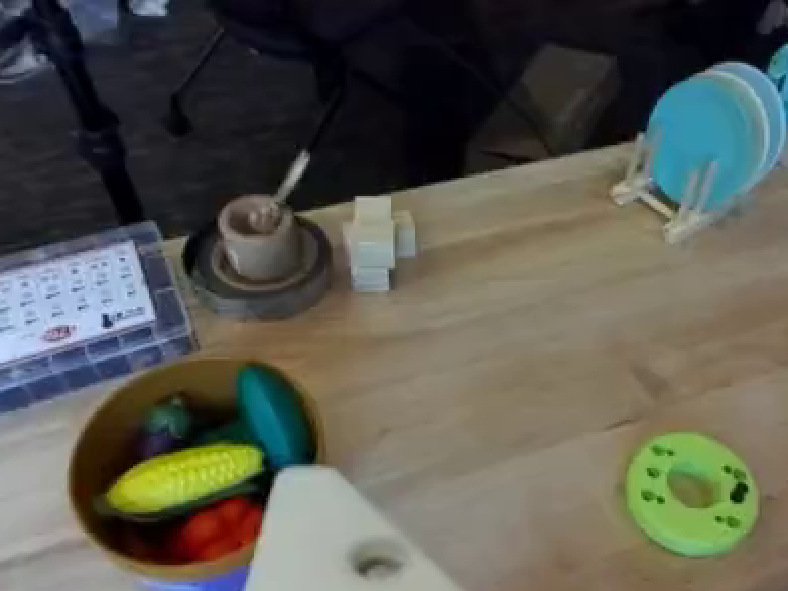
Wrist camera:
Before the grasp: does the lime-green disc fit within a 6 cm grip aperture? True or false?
False.
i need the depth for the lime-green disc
Maybe 49.2 cm.
